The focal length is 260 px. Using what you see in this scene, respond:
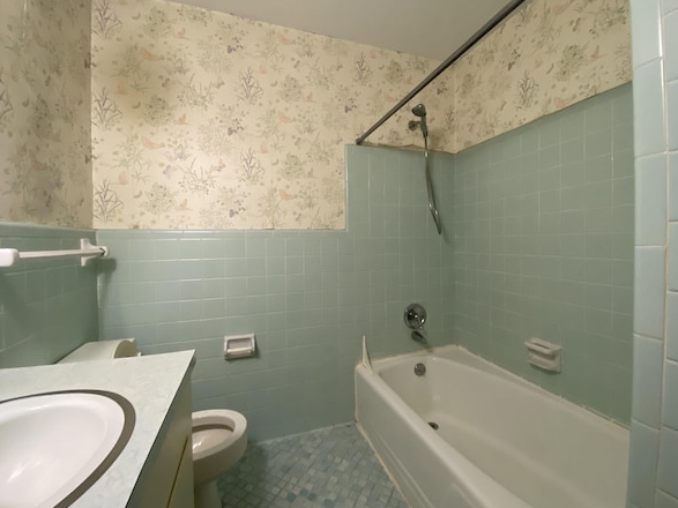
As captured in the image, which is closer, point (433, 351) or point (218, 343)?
point (218, 343)

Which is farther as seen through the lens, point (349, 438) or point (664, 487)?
point (349, 438)

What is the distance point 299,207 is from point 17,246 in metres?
1.00

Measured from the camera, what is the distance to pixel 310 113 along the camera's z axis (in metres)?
1.44

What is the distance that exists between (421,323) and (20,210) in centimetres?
177

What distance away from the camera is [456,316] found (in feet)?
5.73

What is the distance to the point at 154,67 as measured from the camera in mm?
1234

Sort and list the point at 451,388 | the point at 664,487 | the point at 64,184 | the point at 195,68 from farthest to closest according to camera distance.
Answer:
the point at 451,388, the point at 195,68, the point at 64,184, the point at 664,487

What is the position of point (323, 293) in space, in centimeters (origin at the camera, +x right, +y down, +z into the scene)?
(-8, 23, 150)

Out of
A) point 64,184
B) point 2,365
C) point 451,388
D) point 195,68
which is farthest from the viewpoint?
point 451,388

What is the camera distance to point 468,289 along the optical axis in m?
1.65

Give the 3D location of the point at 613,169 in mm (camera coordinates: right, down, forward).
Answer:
(1063, -329, 953)

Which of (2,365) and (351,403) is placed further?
(351,403)

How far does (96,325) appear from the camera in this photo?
4.01 feet

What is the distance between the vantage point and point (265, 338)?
56.1 inches

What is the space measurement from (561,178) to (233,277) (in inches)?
64.4

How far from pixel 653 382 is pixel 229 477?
1.55m

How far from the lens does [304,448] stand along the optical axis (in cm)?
140

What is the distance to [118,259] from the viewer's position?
4.07 ft

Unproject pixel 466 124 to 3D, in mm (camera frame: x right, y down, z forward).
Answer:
(814, -830, 1599)

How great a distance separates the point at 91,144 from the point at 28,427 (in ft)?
3.93

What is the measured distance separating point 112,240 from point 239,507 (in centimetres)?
127

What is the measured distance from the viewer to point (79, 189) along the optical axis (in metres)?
1.10
